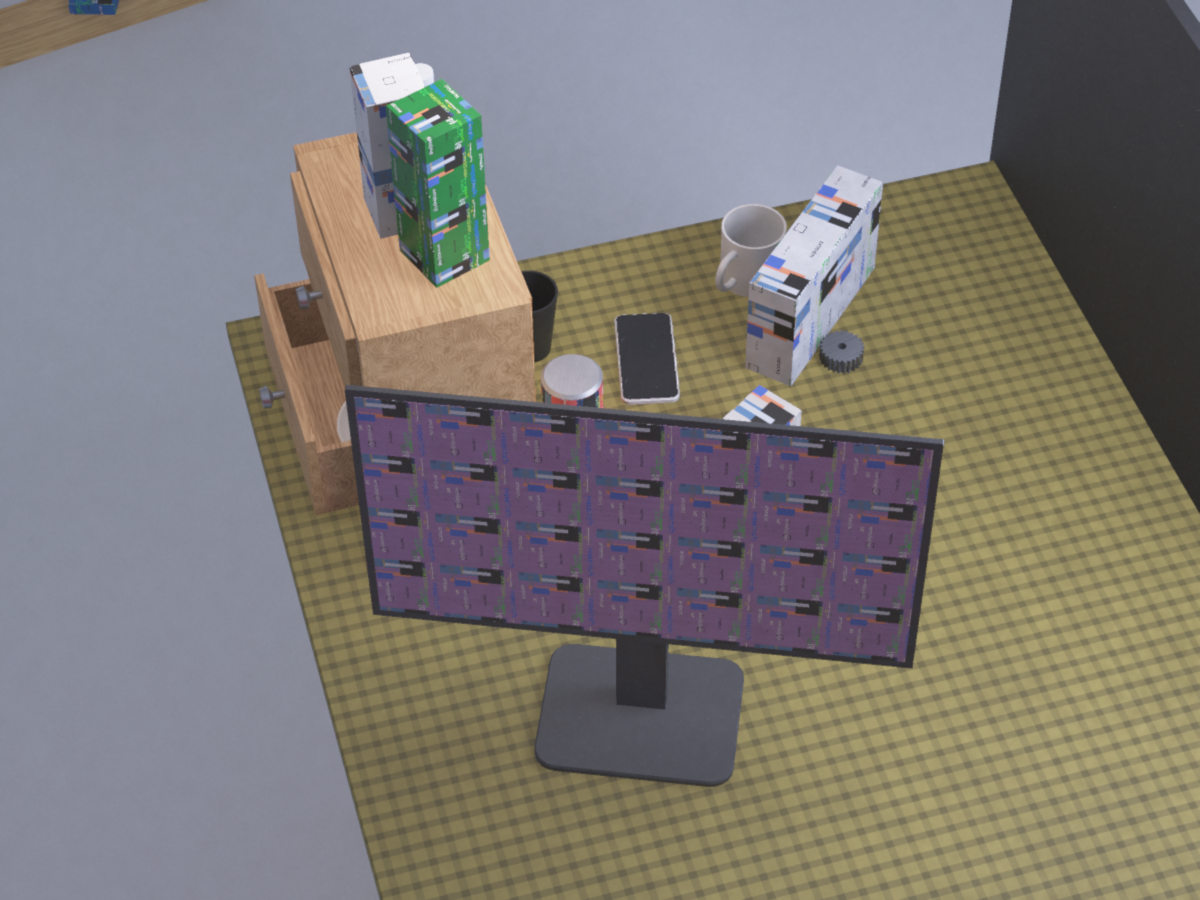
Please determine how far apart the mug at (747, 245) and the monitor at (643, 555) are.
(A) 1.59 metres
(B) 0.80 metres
(B) 0.80 metres
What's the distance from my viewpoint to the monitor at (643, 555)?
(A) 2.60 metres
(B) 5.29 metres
(A) 2.60 metres
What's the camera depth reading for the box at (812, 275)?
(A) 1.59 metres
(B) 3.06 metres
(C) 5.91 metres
(B) 3.06 metres
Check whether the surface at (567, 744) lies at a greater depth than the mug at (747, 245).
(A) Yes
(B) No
(B) No
